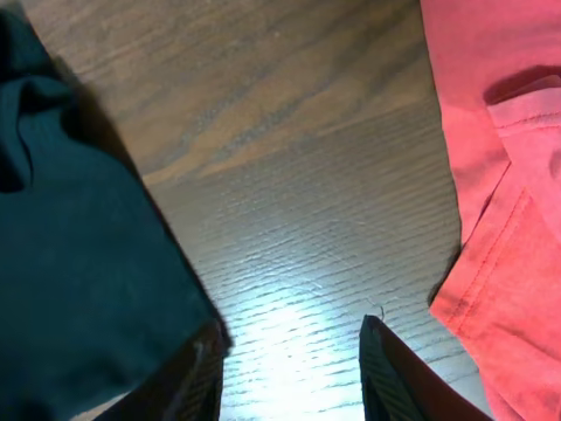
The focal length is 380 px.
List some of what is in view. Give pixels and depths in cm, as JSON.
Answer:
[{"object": "red tee", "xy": [551, 176], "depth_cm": 17.6}, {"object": "black tee", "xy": [23, 234], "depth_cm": 26.2}]

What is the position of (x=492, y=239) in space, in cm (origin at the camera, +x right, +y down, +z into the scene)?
(11.1, 1.5, 19.5)

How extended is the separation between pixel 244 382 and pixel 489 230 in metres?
0.174

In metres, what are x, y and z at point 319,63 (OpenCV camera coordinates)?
(0.021, -0.080, 0.205)

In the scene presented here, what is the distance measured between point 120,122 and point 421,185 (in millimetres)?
181

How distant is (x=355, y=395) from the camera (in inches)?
9.12

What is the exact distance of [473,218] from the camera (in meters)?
0.198

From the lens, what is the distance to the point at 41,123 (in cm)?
24.4

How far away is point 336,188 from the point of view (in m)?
0.214

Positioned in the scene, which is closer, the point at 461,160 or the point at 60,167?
the point at 461,160

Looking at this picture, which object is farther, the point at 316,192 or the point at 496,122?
the point at 316,192

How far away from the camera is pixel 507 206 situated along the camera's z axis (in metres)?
0.192

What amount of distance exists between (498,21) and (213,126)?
158 mm

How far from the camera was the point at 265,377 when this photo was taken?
0.242 metres

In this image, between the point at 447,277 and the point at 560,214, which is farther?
the point at 447,277

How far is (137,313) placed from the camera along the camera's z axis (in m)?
0.254

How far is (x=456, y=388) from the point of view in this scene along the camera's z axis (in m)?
0.218

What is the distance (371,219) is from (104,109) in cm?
17.4
